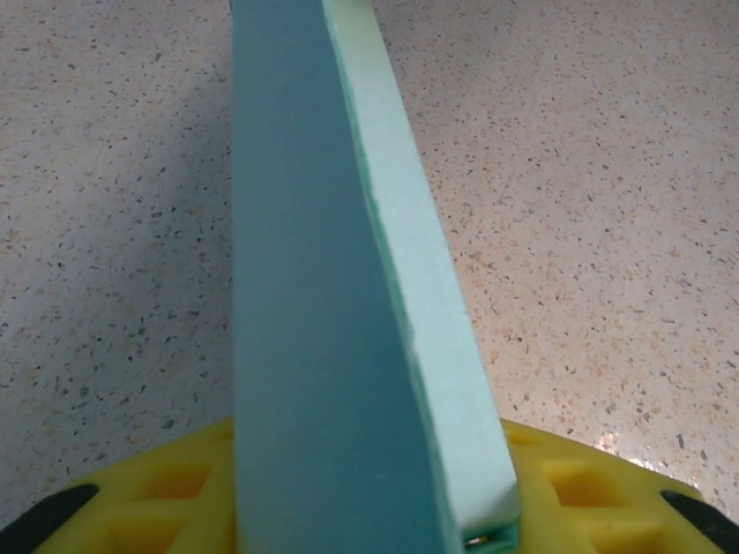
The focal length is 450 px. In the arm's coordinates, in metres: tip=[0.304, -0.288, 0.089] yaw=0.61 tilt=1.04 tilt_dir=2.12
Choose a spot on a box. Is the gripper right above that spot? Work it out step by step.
Box: pixel (336, 324)
Where the gripper would land: (375, 441)
Offset right in the picture ≈ -0.009 m
Offset up in the picture ≈ 0.008 m
Picture right, in the arm's axes = (cos(yaw), sin(yaw)) = (cos(0.61), sin(0.61)) = (0.820, 0.573)
Picture up, in the arm's axes = (-sin(yaw), cos(yaw)) = (-0.573, 0.820)
Move = offset right × picture right + offset up × picture up = -0.009 × (0.820, 0.573) + 0.008 × (-0.573, 0.820) = (-0.012, 0.001) m
Goal = tip + move = (0.304, -0.288) + (-0.012, 0.001) = (0.292, -0.287) m
Distance to move = √((-0.012)² + 0.001²) = 0.012 m
Lined up (within 0.02 m)? 0.012 < 0.02, so yes
